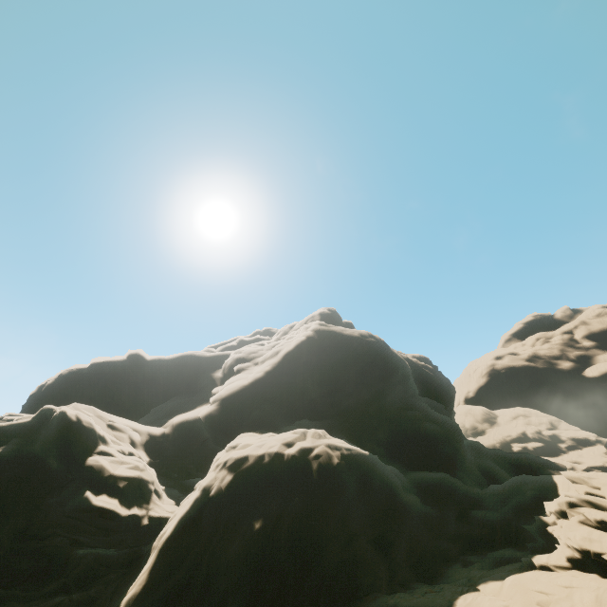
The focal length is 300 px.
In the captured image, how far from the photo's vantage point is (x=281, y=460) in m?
15.4

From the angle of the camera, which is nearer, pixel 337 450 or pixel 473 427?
pixel 337 450

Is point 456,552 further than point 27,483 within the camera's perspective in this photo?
Yes

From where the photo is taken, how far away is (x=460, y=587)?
11406 millimetres

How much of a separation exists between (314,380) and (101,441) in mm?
18450

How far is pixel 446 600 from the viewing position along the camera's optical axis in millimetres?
10539

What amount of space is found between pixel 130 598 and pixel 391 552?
35.3 ft

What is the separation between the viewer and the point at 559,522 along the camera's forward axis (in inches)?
479

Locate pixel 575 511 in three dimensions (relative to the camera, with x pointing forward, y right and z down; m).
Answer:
(11.94, 10.69, 8.19)

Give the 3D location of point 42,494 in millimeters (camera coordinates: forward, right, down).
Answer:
(13641, -11744, 8589)

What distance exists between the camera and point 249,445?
1742 cm

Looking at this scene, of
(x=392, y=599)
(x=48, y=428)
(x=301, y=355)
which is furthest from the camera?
(x=301, y=355)

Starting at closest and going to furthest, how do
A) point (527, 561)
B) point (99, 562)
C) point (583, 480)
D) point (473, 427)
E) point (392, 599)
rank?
point (392, 599) → point (527, 561) → point (583, 480) → point (99, 562) → point (473, 427)

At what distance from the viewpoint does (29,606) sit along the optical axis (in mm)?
13539

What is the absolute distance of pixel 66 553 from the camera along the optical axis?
13594 millimetres

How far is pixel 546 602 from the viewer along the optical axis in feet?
30.6

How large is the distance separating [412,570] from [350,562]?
14.0 ft

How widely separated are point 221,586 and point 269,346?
92.5 feet

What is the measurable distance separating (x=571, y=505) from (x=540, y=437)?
67137 mm

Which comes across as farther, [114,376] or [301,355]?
[114,376]

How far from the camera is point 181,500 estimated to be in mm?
19234

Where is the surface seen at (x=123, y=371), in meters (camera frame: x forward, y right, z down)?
(39.75, -23.54, 8.88)

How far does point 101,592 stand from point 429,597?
15530 mm
